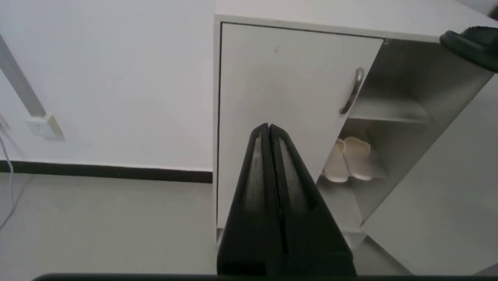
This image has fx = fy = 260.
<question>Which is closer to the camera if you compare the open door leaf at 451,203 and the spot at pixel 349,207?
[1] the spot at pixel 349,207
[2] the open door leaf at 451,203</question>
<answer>2</answer>
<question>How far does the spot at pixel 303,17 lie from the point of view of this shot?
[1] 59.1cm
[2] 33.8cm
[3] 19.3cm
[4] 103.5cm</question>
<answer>2</answer>
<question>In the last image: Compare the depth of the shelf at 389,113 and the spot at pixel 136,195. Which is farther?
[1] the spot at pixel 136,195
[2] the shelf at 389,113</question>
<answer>1</answer>
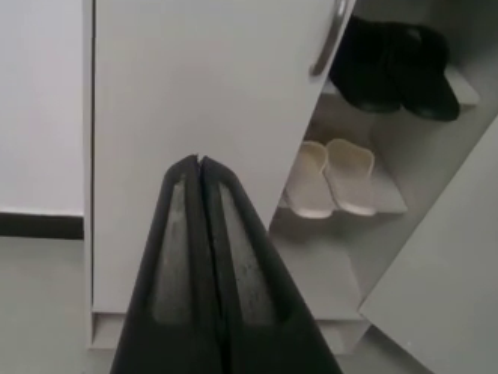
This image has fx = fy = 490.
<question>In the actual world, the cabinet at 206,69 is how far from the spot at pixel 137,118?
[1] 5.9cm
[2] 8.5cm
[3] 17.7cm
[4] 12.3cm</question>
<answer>2</answer>
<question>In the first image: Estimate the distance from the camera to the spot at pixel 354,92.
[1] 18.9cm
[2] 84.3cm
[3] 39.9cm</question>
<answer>3</answer>
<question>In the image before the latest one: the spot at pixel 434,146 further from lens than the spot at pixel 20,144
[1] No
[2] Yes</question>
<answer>1</answer>
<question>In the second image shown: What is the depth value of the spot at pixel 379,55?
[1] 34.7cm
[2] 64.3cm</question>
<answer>2</answer>
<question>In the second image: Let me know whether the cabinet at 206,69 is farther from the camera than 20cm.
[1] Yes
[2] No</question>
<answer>1</answer>
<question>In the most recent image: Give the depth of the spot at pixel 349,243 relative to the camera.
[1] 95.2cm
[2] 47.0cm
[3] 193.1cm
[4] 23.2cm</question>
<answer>1</answer>
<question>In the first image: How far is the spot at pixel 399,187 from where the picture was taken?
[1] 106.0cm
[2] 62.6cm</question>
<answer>2</answer>
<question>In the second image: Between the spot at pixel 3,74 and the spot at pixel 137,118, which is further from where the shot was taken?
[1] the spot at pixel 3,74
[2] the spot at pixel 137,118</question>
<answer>1</answer>
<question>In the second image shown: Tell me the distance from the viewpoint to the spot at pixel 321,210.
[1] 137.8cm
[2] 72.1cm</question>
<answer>2</answer>
